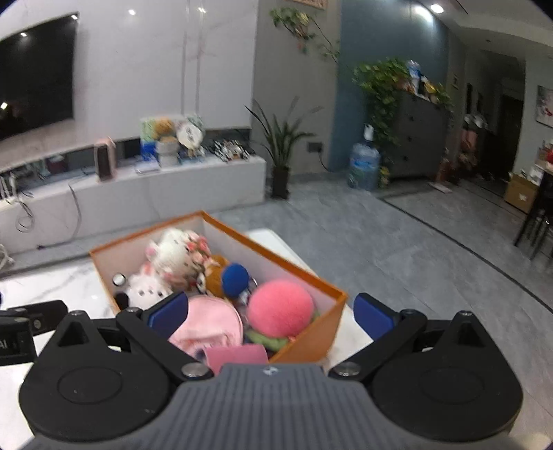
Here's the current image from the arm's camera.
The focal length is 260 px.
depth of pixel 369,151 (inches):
79
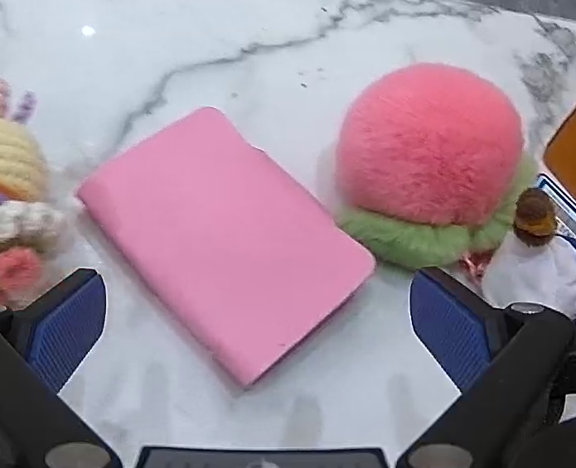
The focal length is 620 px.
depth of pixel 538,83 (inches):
16
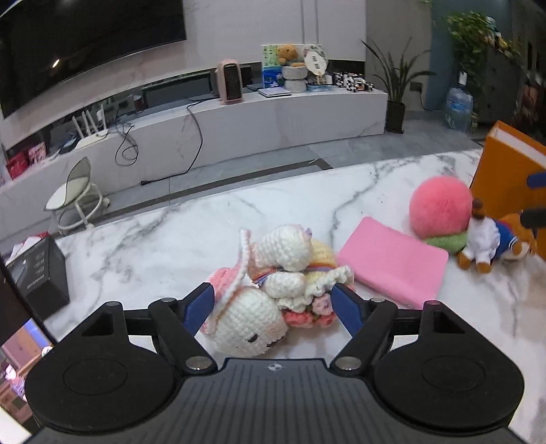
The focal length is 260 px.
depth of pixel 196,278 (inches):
10
